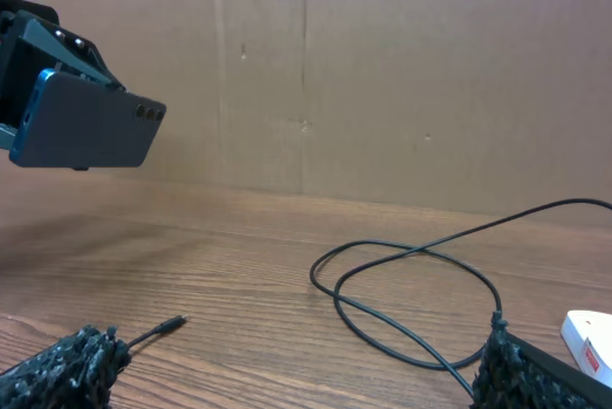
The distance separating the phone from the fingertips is 303 millimetres.
